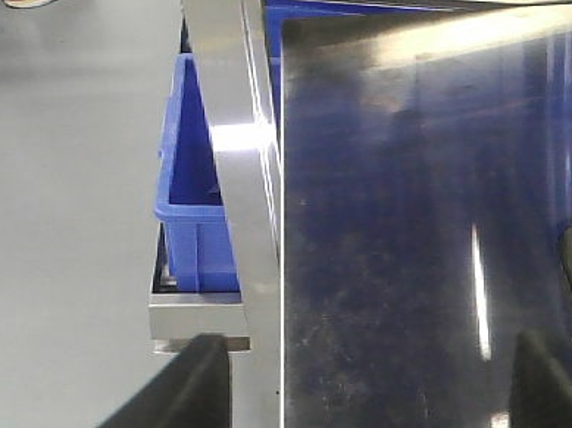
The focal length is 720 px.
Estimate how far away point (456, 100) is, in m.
0.53
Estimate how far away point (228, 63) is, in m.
0.63
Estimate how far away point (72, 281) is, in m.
1.55
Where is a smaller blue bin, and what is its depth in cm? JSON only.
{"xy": [188, 208], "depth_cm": 86.8}
